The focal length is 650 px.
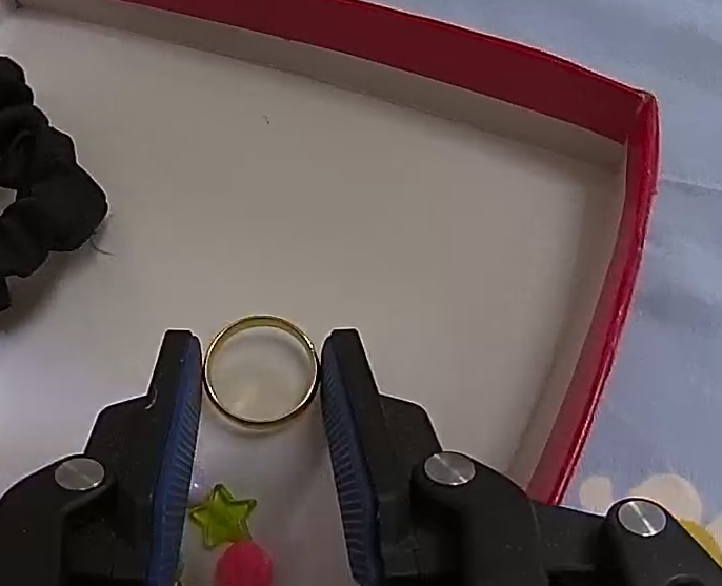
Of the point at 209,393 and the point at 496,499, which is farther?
the point at 209,393

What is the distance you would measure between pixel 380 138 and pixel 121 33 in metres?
0.088

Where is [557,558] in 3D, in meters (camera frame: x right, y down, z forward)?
(0.026, 0.035, 0.077)

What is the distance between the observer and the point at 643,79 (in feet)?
0.486

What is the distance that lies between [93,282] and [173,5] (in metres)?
0.080

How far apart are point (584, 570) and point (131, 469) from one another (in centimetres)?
6.2

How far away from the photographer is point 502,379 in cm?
12.7

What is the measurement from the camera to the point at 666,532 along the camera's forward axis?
0.244 feet

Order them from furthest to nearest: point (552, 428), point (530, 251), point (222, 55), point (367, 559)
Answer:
point (222, 55) → point (530, 251) → point (552, 428) → point (367, 559)

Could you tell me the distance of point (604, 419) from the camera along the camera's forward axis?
0.403 ft

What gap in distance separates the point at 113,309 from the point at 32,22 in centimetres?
11.3

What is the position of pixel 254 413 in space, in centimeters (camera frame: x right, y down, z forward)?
(-2.1, 2.5, 13.0)

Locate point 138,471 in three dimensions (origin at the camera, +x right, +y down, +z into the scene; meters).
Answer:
(-0.029, 0.025, 0.082)

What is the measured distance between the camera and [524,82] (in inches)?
5.21

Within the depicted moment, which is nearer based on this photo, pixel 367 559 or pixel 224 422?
pixel 367 559

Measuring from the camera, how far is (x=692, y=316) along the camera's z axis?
0.418 feet

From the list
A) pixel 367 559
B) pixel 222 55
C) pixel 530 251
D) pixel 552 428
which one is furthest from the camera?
pixel 222 55

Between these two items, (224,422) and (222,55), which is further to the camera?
(222,55)

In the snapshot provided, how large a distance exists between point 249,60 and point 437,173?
6.0 centimetres

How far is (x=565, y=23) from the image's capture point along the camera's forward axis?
157mm

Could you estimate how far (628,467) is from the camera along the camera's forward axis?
0.118 m

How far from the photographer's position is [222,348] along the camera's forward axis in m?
0.135
